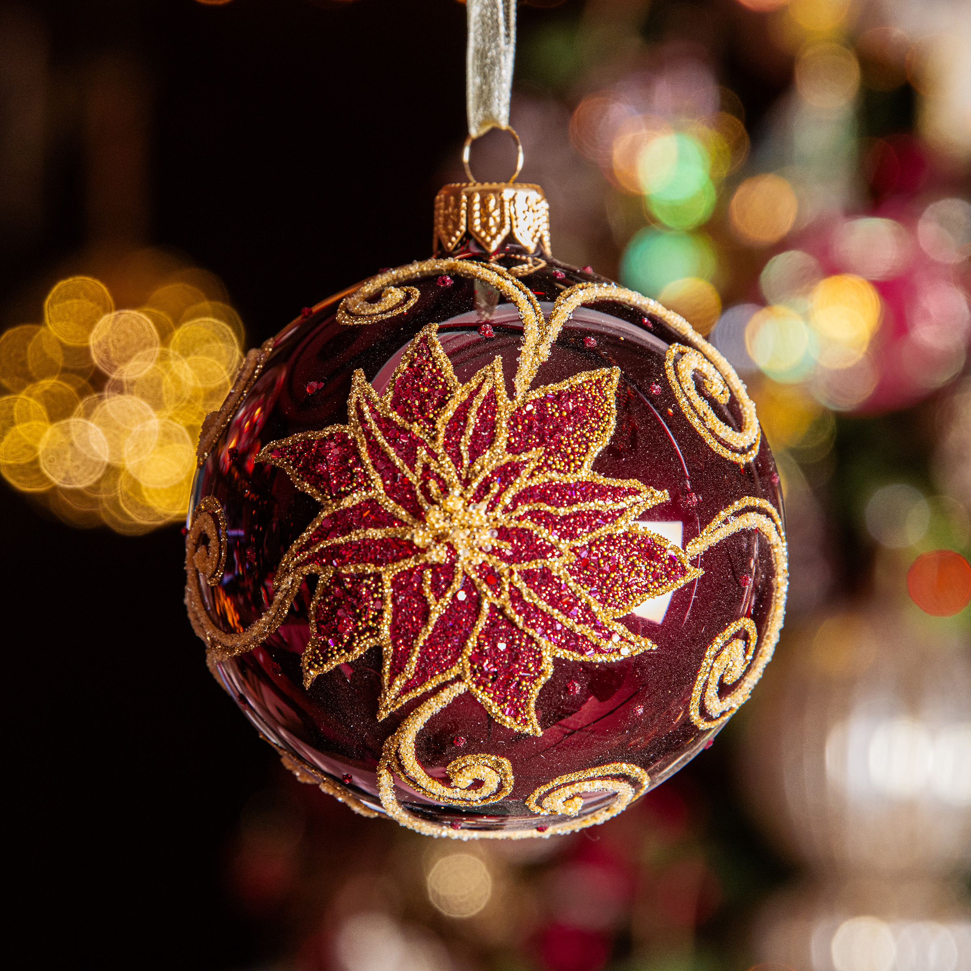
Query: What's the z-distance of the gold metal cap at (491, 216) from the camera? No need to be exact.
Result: roughly 22 cm
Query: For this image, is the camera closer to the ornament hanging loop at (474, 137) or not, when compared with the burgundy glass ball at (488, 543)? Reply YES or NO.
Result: NO
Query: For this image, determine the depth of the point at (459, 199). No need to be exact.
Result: roughly 22 cm
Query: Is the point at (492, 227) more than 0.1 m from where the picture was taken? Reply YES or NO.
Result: YES
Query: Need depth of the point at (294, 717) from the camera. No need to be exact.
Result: roughly 21 cm
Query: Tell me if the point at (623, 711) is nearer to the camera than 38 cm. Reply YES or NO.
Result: YES
